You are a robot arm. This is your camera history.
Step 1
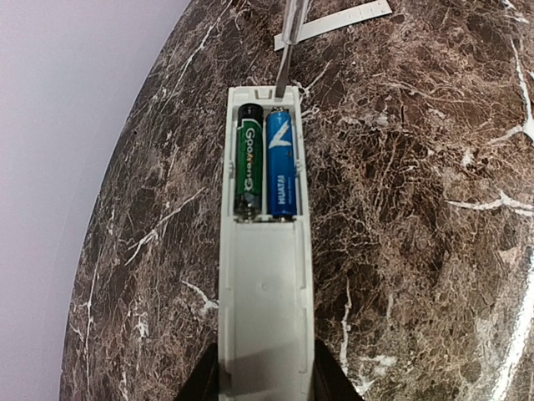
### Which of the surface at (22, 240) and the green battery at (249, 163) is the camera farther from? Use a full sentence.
When the surface at (22, 240) and the green battery at (249, 163) are compared by camera distance, the farther is the surface at (22, 240).

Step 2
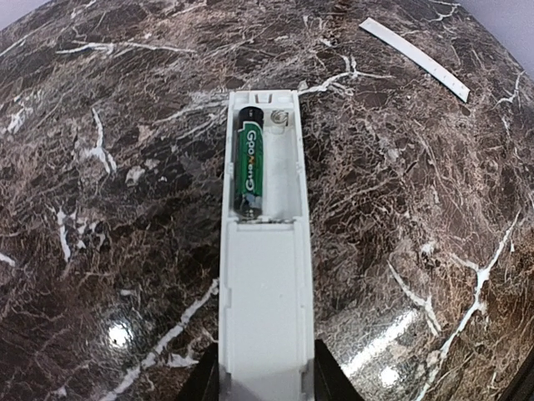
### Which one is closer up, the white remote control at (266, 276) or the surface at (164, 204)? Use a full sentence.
Measured from the camera, the closer of the white remote control at (266, 276) and the surface at (164, 204) is the white remote control at (266, 276).

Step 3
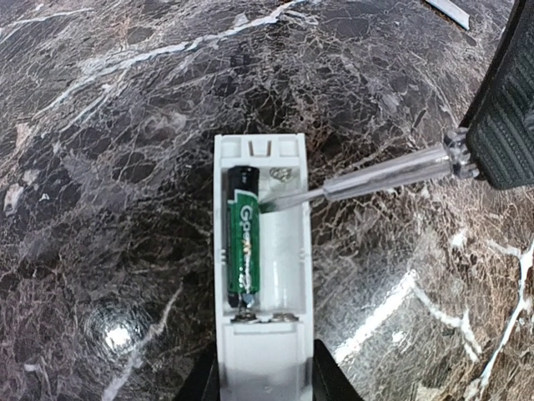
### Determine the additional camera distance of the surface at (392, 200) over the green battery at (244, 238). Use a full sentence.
The surface at (392, 200) sits deeper in the scene than the green battery at (244, 238), by 41 mm.

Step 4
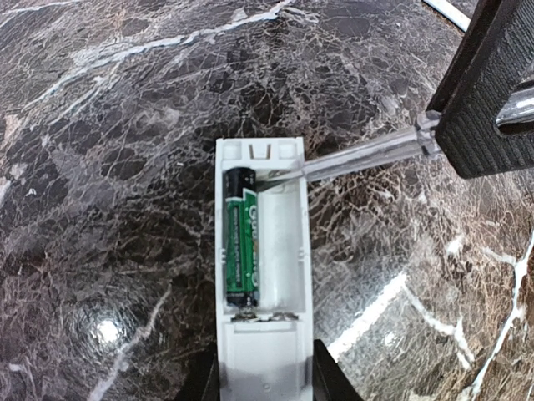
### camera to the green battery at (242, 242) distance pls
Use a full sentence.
By my estimate, the green battery at (242, 242) is 80 mm from the camera.

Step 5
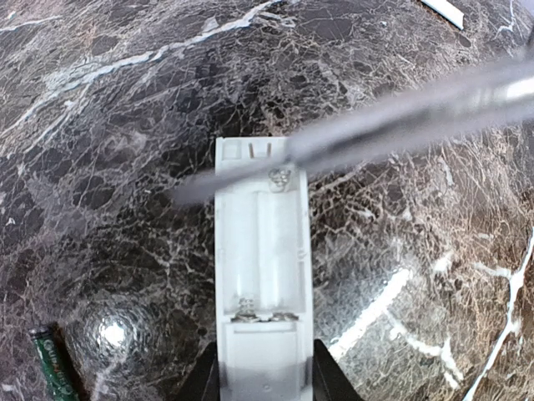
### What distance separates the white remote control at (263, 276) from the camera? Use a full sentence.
The white remote control at (263, 276) appears at a camera distance of 88 mm.

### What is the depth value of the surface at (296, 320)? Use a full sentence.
The image puts the surface at (296, 320) at a depth of 81 mm.

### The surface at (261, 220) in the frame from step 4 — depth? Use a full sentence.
Along the camera's viewing axis, the surface at (261, 220) in the frame from step 4 is 93 mm out.

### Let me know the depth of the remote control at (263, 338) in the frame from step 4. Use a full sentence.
Looking through the camera, the remote control at (263, 338) in the frame from step 4 is about 78 mm away.

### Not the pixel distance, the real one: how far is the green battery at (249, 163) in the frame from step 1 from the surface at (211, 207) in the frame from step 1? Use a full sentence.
distance from the green battery at (249, 163) in the frame from step 1 to the surface at (211, 207) in the frame from step 1 is roughly 210 mm

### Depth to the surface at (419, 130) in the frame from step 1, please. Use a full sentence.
By my estimate, the surface at (419, 130) in the frame from step 1 is 206 mm from the camera.

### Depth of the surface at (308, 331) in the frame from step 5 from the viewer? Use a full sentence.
The distance from the camera to the surface at (308, 331) in the frame from step 5 comes out to 79 mm.

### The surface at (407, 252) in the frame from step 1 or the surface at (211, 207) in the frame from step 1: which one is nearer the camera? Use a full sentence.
Looking at the surface at (407, 252) in the frame from step 1 and the surface at (211, 207) in the frame from step 1, what sits nearer the lens is the surface at (407, 252) in the frame from step 1.

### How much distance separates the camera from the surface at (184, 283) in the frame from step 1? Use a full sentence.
The surface at (184, 283) in the frame from step 1 lies at roughly 295 mm from the camera.

